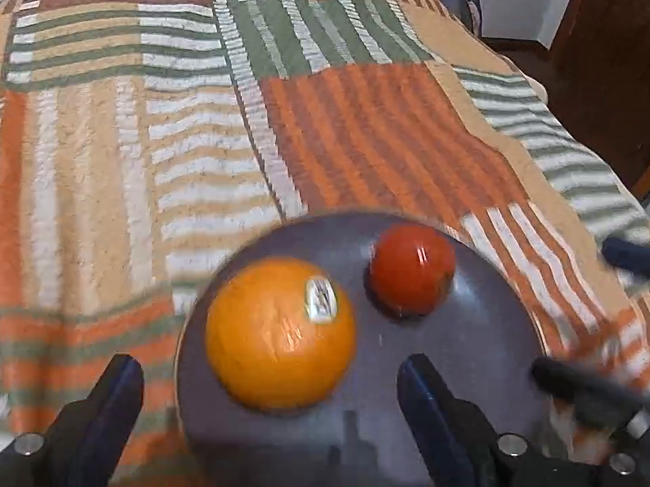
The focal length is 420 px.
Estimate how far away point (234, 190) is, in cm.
27.3
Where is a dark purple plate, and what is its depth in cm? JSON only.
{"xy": [360, 465], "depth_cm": 17.6}
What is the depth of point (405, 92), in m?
0.336
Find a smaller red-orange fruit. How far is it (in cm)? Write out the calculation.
Location: (412, 270)
Opposite edges: (406, 318), (416, 225)
Span in the image = √((416 - 406)² + (318 - 225)²) = 94 px
Physical span ≈ 4.8 cm
Depth = focal length · physical span / span in the image = 420 · 4.8 / 94 = 21.4 cm
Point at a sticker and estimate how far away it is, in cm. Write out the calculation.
Location: (321, 300)
Opposite edges: (321, 276), (321, 324)
Span in the image = 324 - 276 = 48 px
Physical span ≈ 2.0 cm
Depth = focal length · physical span / span in the image = 420 · 2.0 / 48 = 17.5 cm
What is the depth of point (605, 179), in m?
0.305
